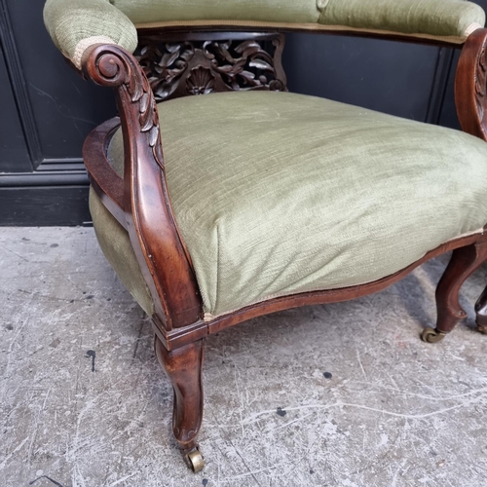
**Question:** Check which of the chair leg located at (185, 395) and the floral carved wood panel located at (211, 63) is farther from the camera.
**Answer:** floral carved wood panel

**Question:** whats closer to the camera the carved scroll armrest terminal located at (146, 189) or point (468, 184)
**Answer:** carved scroll armrest terminal located at (146, 189)

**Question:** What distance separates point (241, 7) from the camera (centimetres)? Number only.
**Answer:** 142.5

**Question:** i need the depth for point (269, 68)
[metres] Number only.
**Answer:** 1.539

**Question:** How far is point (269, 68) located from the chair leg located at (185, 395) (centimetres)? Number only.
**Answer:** 76.7

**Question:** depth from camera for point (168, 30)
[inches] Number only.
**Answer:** 55.9

